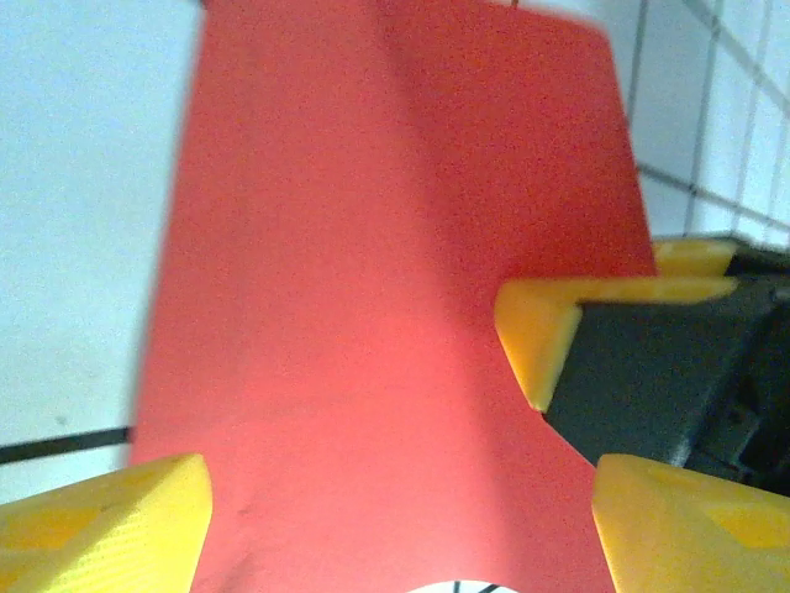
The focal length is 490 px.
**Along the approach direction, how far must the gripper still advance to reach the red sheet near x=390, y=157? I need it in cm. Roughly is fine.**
8

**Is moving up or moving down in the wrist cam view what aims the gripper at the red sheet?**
up

